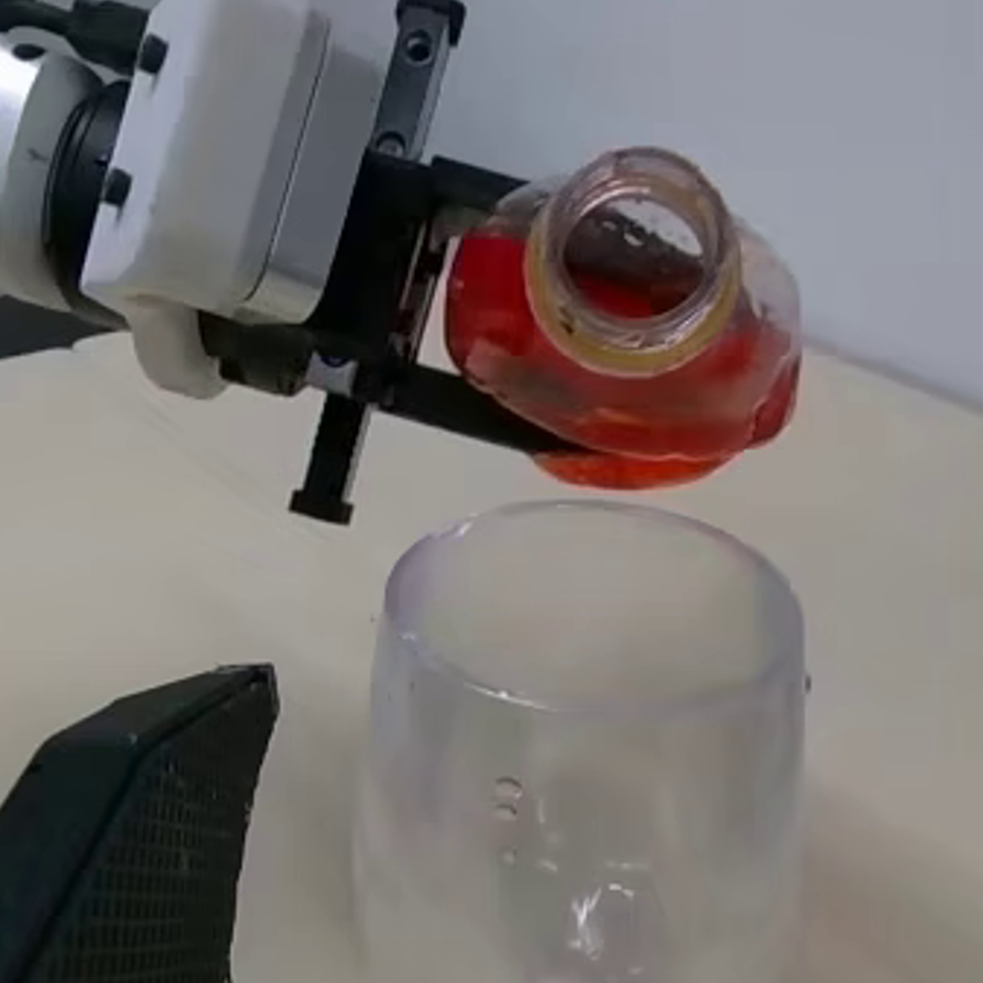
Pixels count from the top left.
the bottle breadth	4.7 centimeters.
